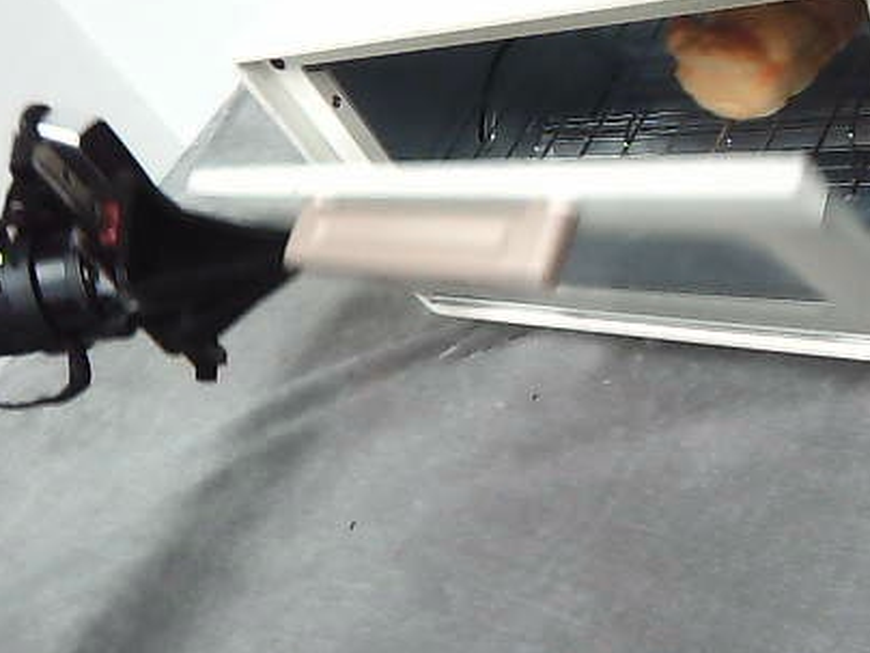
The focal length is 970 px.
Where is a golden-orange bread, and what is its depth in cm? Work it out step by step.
Pixel: (746, 59)
Opposite edges: (676, 73), (838, 50)
Span in the image = sqrt((838 - 676)^2 + (73 - 50)^2) = 164 px
Real span ≈ 5.9 cm
Depth = focal length * real span / span in the image = 970 * 5.9 / 164 = 34.9 cm
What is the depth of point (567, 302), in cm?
50.0
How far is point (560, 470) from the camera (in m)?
0.48
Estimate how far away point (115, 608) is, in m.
0.59
